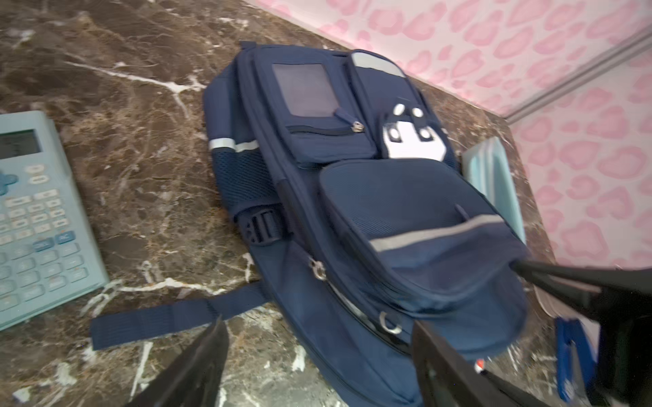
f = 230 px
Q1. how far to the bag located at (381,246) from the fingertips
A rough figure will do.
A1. 0.10 m

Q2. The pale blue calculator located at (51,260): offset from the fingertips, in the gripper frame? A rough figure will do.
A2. left by 0.21 m, down by 0.03 m, forward by 0.09 m

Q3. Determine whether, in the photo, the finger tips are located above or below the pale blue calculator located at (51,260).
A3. below

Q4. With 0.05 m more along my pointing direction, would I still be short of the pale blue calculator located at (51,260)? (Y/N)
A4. Y

